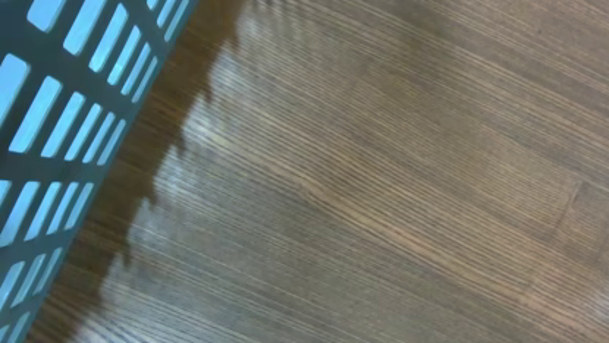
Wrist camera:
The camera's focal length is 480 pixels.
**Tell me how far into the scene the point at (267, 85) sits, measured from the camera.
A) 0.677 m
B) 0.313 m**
B)

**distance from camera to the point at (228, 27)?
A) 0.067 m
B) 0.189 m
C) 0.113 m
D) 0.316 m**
D)

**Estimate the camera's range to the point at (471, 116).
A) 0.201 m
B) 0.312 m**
B)

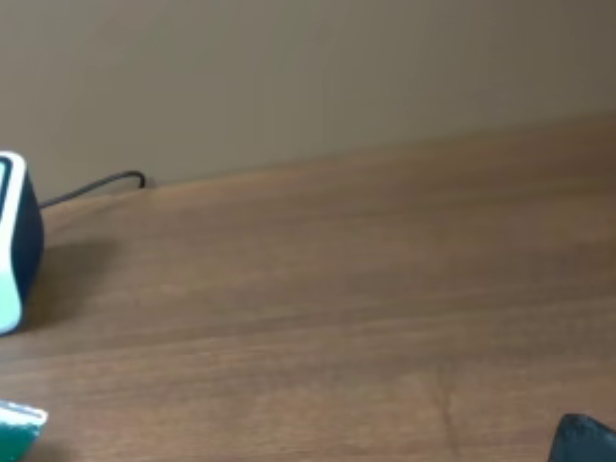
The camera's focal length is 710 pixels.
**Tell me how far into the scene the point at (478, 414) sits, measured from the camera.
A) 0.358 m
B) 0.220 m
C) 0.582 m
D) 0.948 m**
A)

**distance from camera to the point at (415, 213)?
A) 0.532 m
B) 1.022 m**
A)

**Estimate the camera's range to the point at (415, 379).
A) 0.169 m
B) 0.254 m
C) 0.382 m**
C)

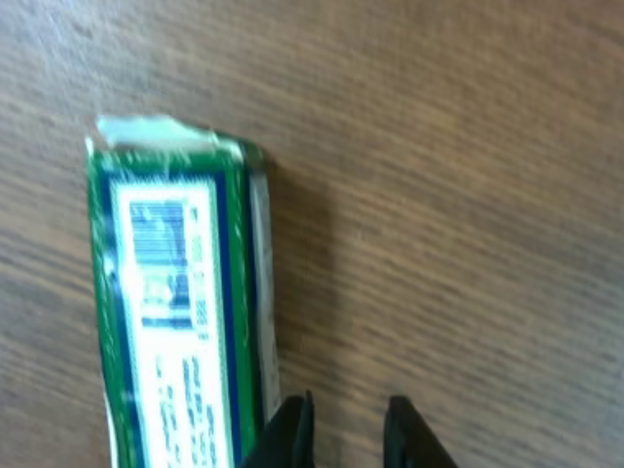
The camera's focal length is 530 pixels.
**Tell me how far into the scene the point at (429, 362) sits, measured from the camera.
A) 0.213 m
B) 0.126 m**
B)

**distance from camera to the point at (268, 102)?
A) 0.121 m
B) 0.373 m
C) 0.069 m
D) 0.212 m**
A)

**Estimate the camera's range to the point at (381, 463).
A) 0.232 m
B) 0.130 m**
B)

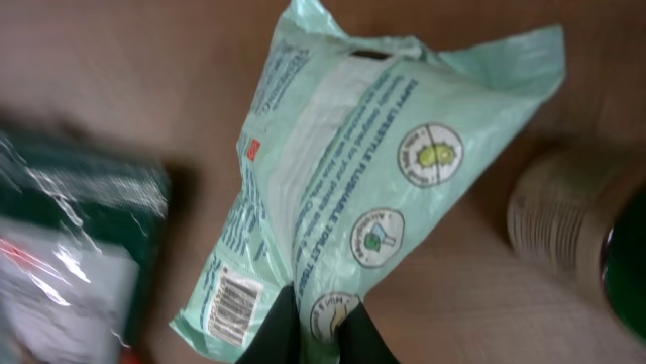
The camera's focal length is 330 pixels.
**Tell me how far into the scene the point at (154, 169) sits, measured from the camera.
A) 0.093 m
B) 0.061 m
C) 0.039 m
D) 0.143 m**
D)

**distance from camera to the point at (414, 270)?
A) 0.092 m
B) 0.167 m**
B)

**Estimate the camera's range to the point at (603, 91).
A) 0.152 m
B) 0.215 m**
A)

